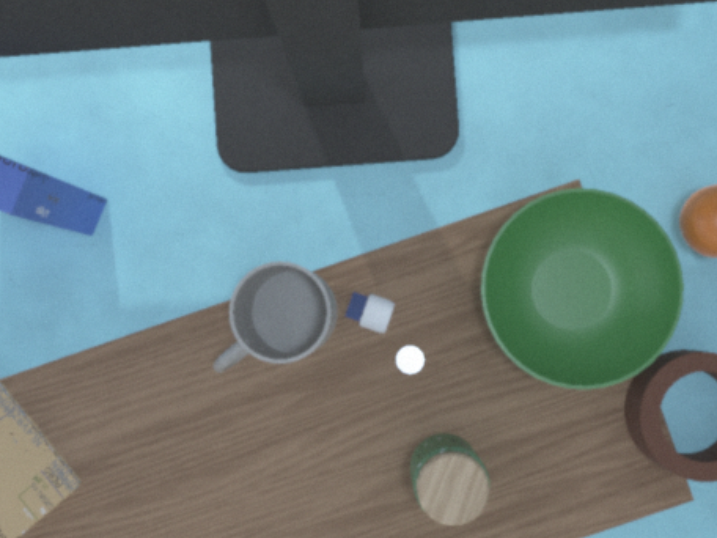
What is the depth value of the bowl @ 582,288? [cm] Format: JSON
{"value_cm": 77.4}
distance from camera to the mug @ 279,315? [cm] Format: JSON
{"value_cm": 78.0}
Tell me how far into the scene the spot at pixel 41,472 sits, measured from the camera. [cm] Format: JSON
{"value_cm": 77.2}
